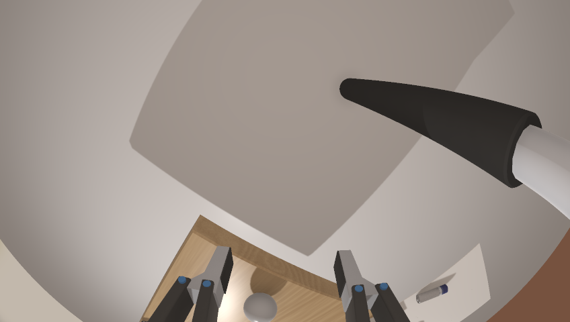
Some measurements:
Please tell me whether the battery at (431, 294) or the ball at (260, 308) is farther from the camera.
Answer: The battery.
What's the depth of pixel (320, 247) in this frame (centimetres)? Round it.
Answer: Roughly 116cm.
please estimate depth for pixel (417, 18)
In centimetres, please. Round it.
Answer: Roughly 73cm.
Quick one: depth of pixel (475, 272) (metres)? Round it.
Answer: Roughly 0.24m.
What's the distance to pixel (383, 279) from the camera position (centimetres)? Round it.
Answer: Roughly 129cm.
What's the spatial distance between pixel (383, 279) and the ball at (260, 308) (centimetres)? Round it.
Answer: Roughly 145cm.
